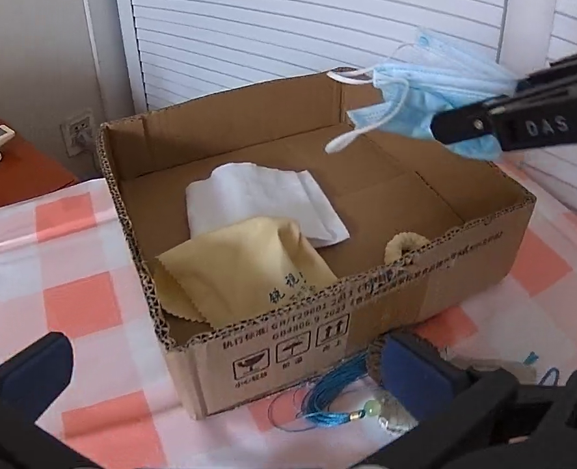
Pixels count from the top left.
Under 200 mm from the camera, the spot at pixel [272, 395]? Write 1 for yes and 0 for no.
0
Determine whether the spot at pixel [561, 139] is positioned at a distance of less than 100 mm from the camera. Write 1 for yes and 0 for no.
0
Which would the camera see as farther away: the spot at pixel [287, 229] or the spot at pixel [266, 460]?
The spot at pixel [287, 229]
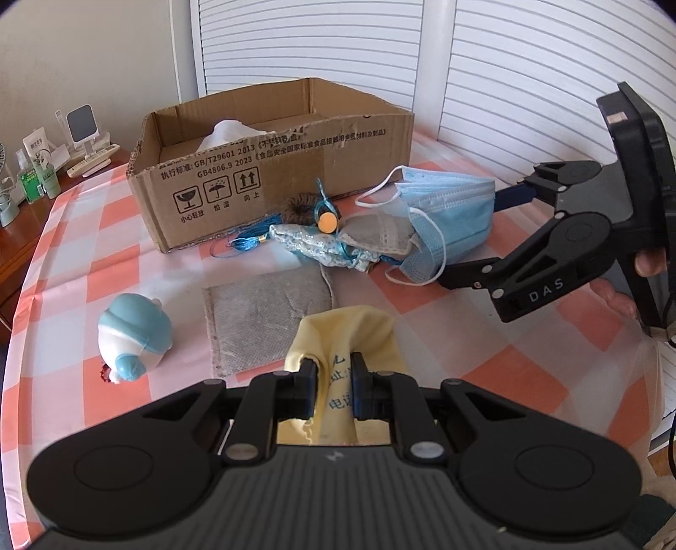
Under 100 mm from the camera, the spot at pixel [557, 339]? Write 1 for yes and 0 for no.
0
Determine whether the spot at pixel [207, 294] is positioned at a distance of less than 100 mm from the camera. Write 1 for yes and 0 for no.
0
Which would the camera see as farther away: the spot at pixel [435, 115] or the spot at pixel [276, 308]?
The spot at pixel [435, 115]
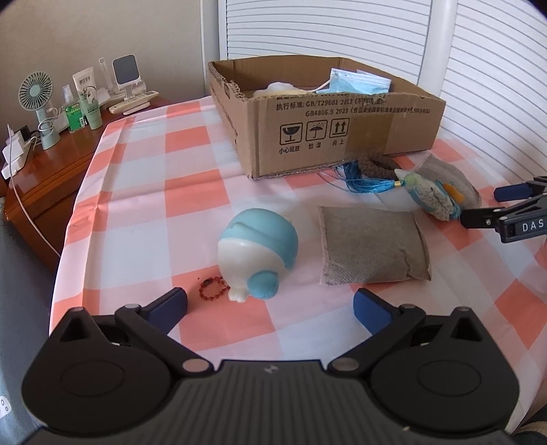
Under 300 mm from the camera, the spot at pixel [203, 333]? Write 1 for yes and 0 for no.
1
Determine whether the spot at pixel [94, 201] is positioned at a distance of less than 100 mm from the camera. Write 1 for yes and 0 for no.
0
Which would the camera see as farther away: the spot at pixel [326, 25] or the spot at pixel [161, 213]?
The spot at pixel [326, 25]
